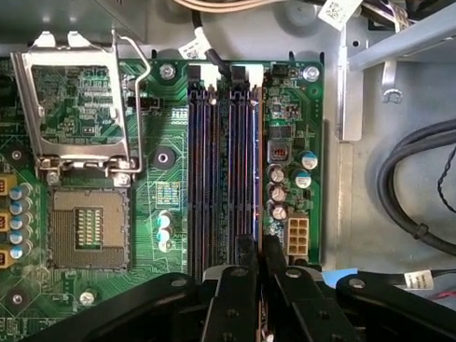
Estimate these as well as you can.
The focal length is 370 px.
Query: Counting objects from the left edge of the photo, would the open processor socket be counted before the ram?
Result: Yes
Query: With y measured downward from the top of the image, whose center has the lower y number, the white power connector or the ram?
Result: The ram
Query: To back away from the white power connector, should the gripper move toward the right or left side of the image?
Result: Left
Query: Suppose the image is cut down the middle and the two halves trade places. Would the white power connector then sit in the right-hand half?
Result: No
Query: Which direction, right or left, is a sideways-moving arm going if it passes over the open processor socket before the ram?
Result: Right
